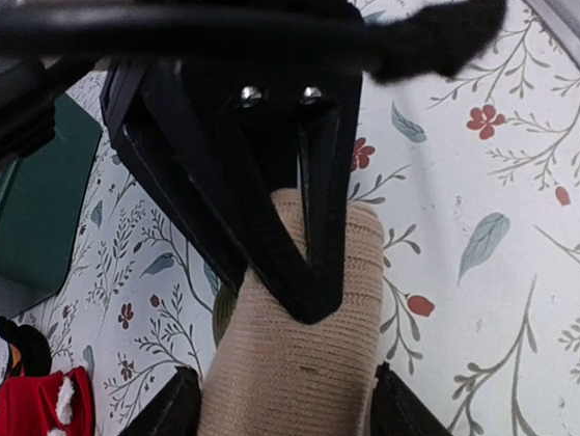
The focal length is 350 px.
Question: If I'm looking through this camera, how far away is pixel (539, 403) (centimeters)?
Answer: 8.5

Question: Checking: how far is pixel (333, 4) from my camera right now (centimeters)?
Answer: 8.3

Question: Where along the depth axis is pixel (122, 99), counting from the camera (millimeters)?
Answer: 97

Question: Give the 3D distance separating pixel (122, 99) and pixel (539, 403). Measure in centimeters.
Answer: 16.5

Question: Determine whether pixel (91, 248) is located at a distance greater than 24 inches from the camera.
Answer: no

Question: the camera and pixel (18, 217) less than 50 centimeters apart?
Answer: yes

